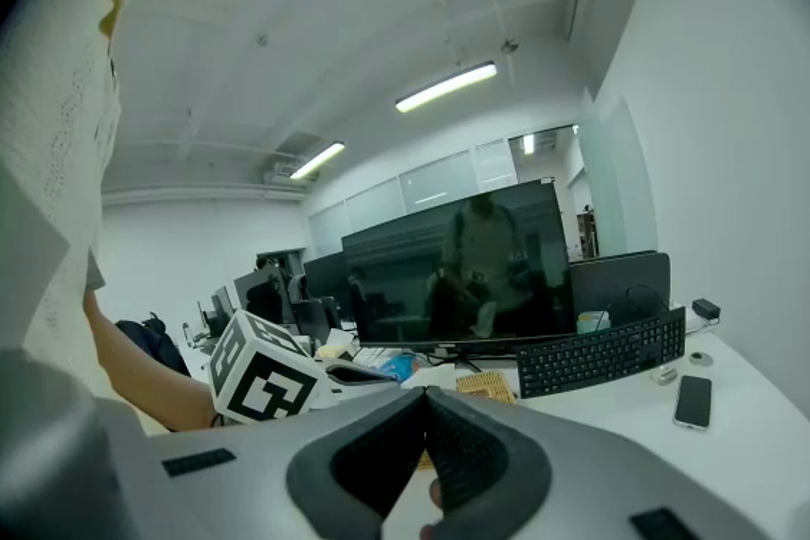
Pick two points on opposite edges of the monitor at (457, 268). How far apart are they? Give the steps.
True span ≈ 37.0 cm
Endpoints: (444, 205), (476, 352)
Span in pixels = √((476 - 444)² + (352 - 205)²) = 150 px
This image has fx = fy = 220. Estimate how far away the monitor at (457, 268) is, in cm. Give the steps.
Depth = focal length · true span / span in pixels = 220 · 37.0 / 150 = 54.3 cm
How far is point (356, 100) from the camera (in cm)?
253.9
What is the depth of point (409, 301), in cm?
58.0
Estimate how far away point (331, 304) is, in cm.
95.3
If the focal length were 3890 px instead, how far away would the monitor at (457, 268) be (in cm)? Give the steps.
Depth = focal length · true span / span in pixels = 3890 · 37.0 / 150 = 959.5 cm
